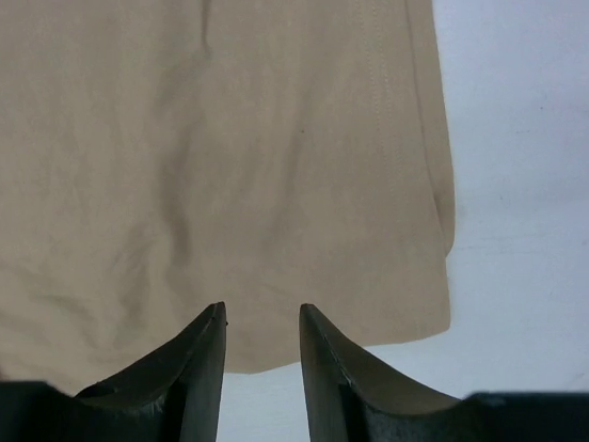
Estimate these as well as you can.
**What's the along-axis gap between the gripper tips and the tan cloth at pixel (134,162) in centimeters?**
Around 10.5 centimetres

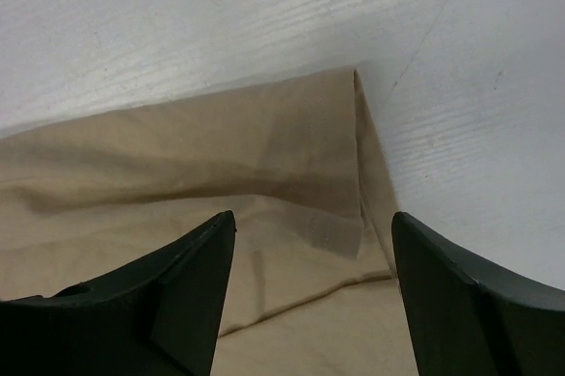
**What's the along-axis gap between the gripper tips and the tan cloth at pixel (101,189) in centimeters?**
Around 4.7 centimetres

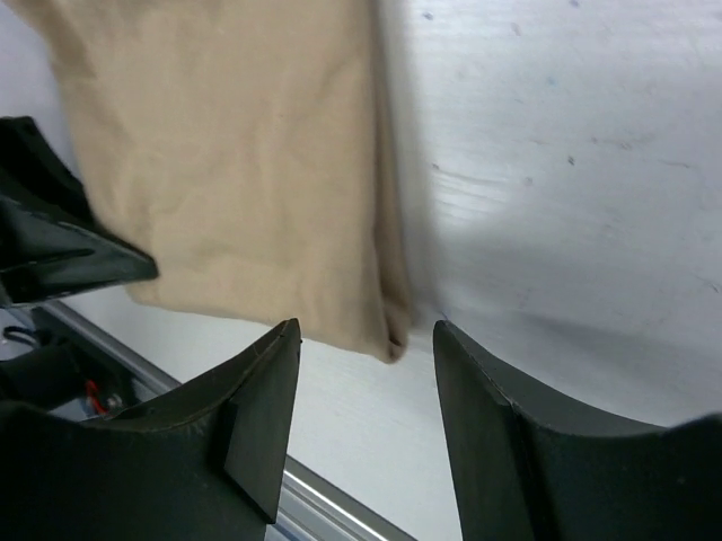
**What's the along-axis gap between the gripper tips and the tan cloth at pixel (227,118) in centimeters?**
Around 11.5 centimetres

